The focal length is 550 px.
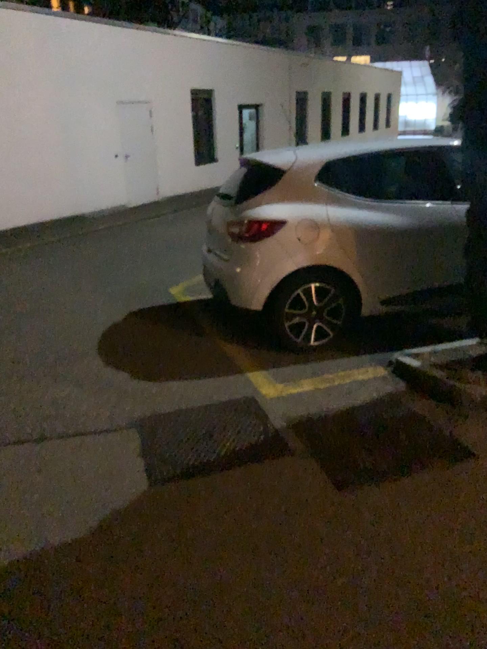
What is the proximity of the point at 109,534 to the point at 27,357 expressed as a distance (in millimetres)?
2237

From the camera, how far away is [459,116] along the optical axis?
2.94m

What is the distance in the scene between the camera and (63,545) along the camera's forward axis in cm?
212

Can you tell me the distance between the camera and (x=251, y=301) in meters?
3.66

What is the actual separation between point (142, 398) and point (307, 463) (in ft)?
4.03

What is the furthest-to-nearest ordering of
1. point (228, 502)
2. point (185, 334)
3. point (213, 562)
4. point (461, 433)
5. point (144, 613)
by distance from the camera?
point (185, 334) → point (461, 433) → point (228, 502) → point (213, 562) → point (144, 613)

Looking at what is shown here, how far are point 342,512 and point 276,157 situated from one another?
253 cm

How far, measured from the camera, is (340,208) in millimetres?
3627

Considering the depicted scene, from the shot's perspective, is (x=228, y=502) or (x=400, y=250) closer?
(x=228, y=502)

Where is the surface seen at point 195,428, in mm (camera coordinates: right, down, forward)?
(-256, 603, 2957)

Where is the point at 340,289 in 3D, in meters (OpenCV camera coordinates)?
(0.68, -0.20, 3.82)

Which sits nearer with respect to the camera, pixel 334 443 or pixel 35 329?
pixel 334 443

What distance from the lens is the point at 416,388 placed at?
10.5 feet

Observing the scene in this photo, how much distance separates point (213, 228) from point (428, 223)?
5.01 ft

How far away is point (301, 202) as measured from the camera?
3613 mm

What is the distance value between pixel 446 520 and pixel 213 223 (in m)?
2.62

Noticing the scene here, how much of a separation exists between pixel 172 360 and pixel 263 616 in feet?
7.52

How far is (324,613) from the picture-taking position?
5.78 feet

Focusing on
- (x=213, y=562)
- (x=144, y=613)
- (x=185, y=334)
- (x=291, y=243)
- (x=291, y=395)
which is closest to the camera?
(x=144, y=613)

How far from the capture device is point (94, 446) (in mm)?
2818

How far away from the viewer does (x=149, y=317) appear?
487 centimetres

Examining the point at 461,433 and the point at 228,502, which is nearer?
the point at 228,502

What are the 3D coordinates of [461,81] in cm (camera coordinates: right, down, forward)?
(112, -121, 279)
